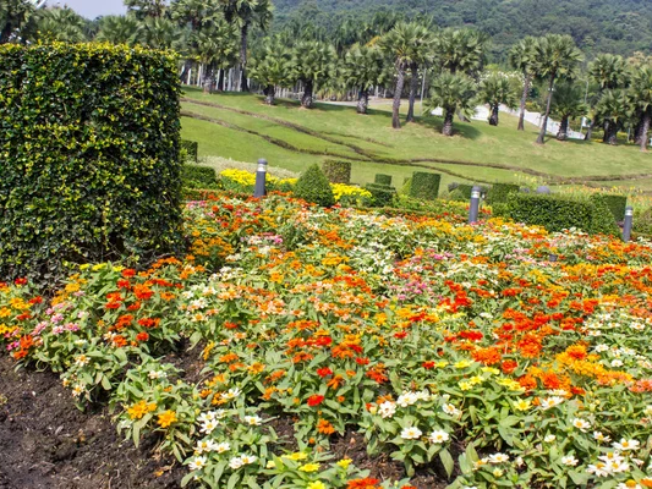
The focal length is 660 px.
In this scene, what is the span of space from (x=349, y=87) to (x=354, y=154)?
62.6ft

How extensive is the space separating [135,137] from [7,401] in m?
2.34

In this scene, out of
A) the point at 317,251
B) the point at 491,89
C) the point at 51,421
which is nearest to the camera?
the point at 51,421

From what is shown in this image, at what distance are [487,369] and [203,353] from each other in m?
1.77

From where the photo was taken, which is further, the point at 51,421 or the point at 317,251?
the point at 317,251

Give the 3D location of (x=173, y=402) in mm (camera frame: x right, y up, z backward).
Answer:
(-853, -884, -3673)

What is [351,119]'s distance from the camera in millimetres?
49673

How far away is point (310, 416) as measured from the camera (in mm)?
3473

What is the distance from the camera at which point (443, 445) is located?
3.24m

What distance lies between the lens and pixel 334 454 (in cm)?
339

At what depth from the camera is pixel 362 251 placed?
22.0 feet

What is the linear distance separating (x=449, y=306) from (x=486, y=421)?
4.52 feet

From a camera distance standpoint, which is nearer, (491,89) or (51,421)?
(51,421)

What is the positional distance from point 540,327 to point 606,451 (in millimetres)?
1518

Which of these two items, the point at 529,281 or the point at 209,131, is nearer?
the point at 529,281

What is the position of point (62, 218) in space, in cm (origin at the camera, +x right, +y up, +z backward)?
(-215, 21, -538)

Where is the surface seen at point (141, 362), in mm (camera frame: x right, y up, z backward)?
(-1224, -782, -4366)

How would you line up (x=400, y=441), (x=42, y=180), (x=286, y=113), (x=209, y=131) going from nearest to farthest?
(x=400, y=441) → (x=42, y=180) → (x=209, y=131) → (x=286, y=113)

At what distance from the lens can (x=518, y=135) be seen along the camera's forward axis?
5303 centimetres

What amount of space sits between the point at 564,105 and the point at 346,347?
53107 millimetres

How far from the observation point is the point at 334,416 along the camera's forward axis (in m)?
3.44

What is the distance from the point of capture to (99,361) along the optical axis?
4149 mm

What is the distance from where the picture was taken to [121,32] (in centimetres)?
4136
